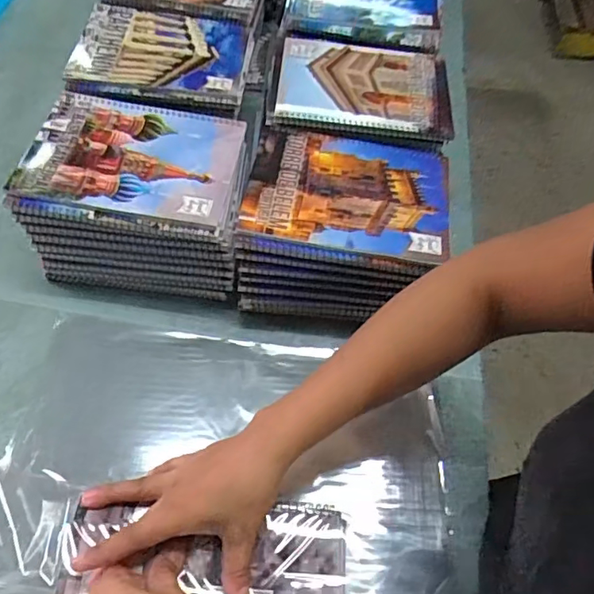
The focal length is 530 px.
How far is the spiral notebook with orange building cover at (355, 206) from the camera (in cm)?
51.4
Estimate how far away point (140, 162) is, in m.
0.50
